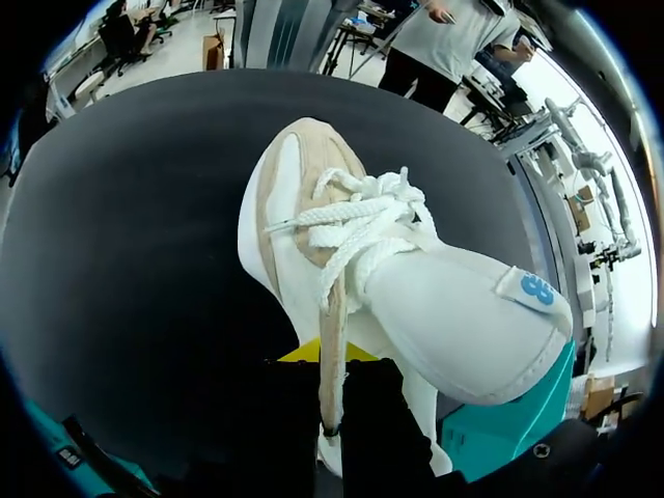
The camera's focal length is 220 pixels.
Estimate the true distance between pixel (467,112) and pixel (386,255). No need to be exact.
Answer: 416 centimeters
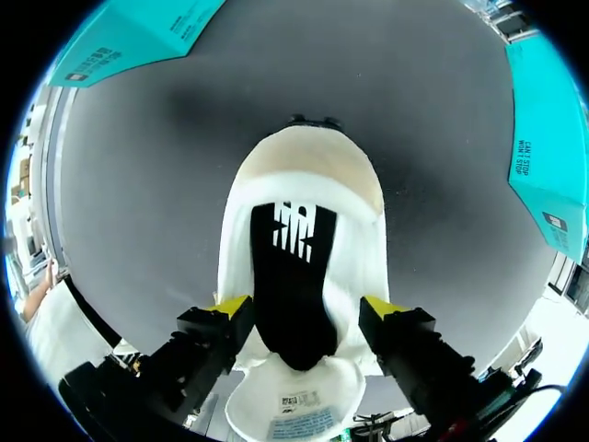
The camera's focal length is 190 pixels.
Estimate the true distance between the black foam insole near (290,276) and pixel (345,68). No need to be exact.
Answer: 19 centimeters
